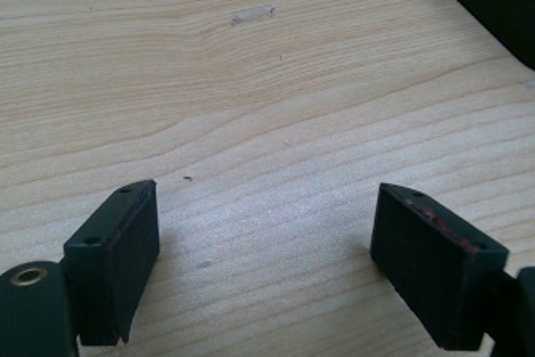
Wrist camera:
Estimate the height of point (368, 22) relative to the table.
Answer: Its height is 0 mm.
